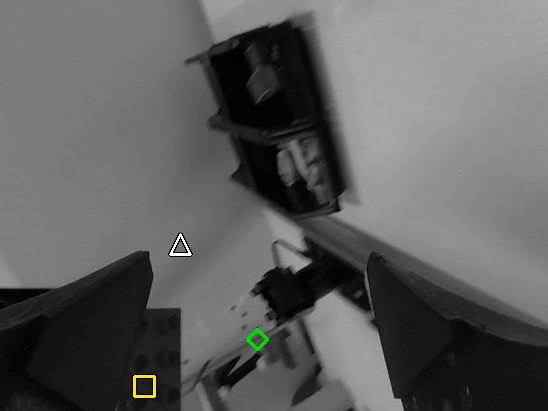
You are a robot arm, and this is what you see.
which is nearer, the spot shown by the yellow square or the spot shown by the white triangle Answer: The spot shown by the yellow square.
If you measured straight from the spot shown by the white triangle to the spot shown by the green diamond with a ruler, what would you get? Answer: 13.1 inches.
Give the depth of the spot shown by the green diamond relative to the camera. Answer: 24.2 inches.
